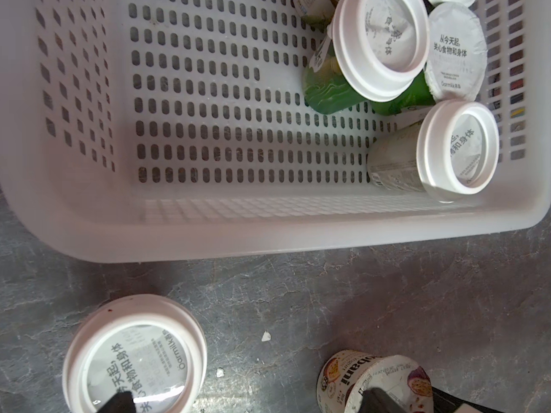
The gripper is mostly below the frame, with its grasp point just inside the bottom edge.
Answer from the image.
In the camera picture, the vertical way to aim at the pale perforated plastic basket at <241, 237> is up.
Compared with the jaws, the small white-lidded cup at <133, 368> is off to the left.
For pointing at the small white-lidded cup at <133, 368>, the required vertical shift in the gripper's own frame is down.
